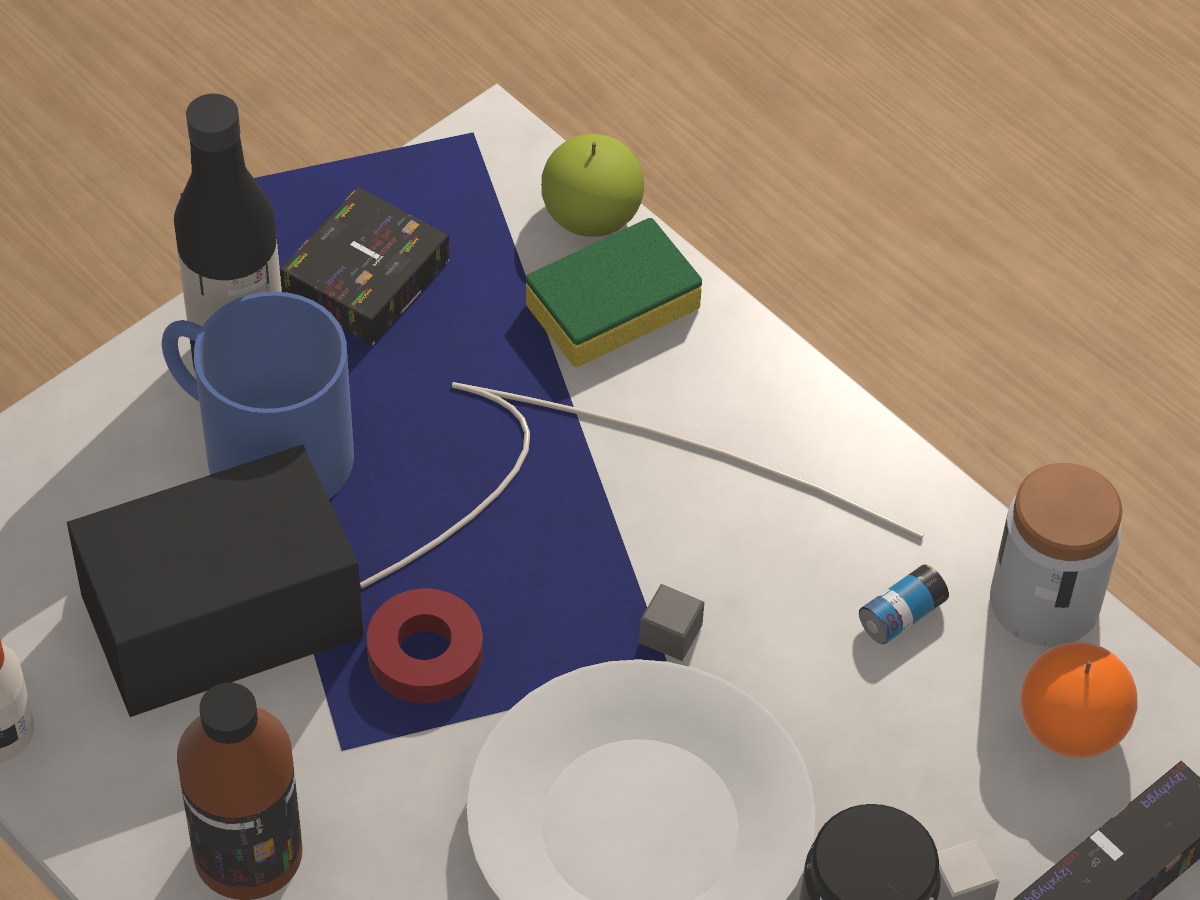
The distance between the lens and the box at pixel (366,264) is 2.00 m.
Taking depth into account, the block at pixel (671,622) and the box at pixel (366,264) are 0.33 m apart.
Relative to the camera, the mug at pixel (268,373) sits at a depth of 1.95 m.
